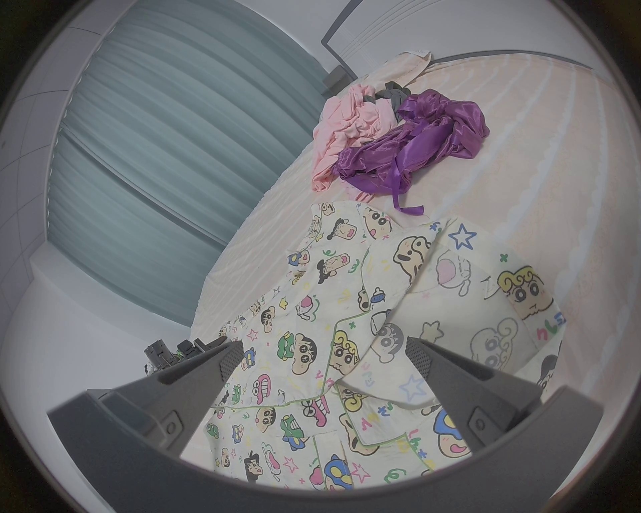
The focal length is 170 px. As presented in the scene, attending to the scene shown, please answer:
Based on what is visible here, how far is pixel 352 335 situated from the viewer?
0.18 metres

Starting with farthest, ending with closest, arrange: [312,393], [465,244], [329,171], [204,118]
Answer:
1. [204,118]
2. [329,171]
3. [312,393]
4. [465,244]

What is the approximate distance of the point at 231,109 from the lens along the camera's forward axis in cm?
93.4

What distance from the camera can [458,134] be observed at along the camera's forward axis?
0.522 ft

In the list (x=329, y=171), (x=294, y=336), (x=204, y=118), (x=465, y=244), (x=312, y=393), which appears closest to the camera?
(x=465, y=244)

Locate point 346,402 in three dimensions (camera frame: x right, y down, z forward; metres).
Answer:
(0.025, 0.143, 0.138)

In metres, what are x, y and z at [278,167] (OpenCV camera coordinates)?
(-0.343, -0.720, 1.292)

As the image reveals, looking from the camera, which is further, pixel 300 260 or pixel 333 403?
pixel 300 260

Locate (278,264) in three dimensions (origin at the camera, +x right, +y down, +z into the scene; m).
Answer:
(-0.103, 0.019, 0.415)

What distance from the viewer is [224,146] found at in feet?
3.54

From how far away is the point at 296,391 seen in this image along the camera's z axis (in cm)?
18.9

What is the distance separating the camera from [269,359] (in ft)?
0.86

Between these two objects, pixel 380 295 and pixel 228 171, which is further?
pixel 228 171

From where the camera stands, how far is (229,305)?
1.813ft

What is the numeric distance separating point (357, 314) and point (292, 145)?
143.4cm

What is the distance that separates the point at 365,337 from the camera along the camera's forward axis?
169 mm

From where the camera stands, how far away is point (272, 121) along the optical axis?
108.2 centimetres

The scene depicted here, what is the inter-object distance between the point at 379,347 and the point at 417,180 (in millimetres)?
233

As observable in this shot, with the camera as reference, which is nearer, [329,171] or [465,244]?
[465,244]

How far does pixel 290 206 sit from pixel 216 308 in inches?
21.25

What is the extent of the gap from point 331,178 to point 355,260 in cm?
28.5

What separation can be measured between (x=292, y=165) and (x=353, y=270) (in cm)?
91.7

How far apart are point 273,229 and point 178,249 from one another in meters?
1.49
